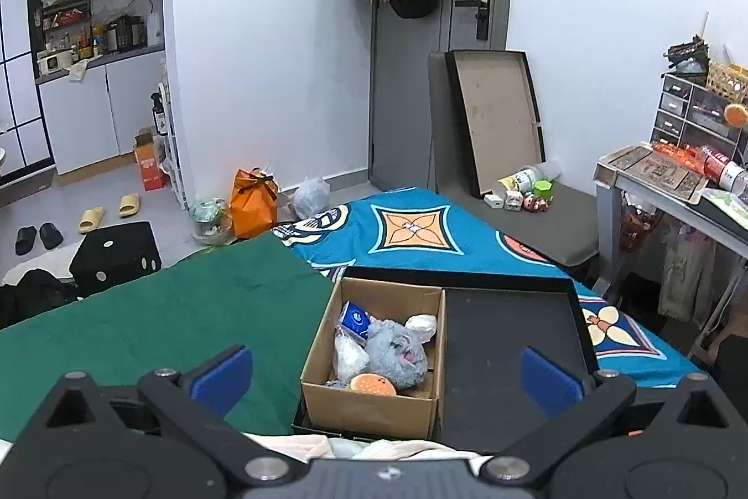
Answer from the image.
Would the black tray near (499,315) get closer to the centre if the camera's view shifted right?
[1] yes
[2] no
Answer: [1]
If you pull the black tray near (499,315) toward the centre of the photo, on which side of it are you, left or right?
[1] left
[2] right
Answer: [1]
